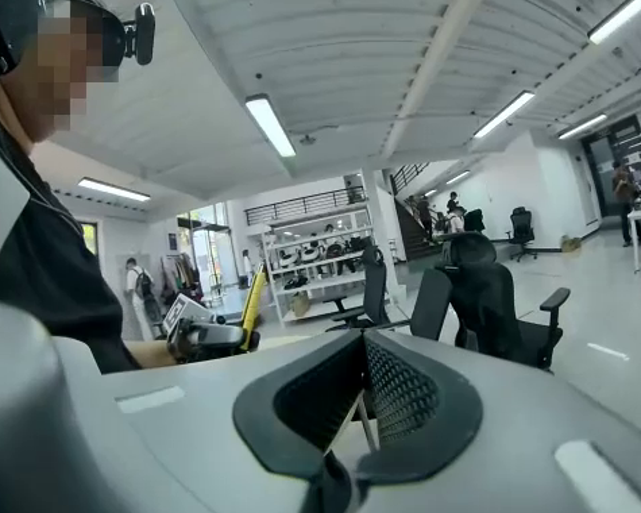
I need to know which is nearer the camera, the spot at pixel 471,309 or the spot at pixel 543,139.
It looks like the spot at pixel 471,309 is nearer.
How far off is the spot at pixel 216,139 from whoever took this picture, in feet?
It's about 7.9 feet away.
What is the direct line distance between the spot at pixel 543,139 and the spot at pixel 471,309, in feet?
It's about 15.7 feet.
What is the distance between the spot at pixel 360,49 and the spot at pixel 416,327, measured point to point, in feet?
About 7.4 feet.
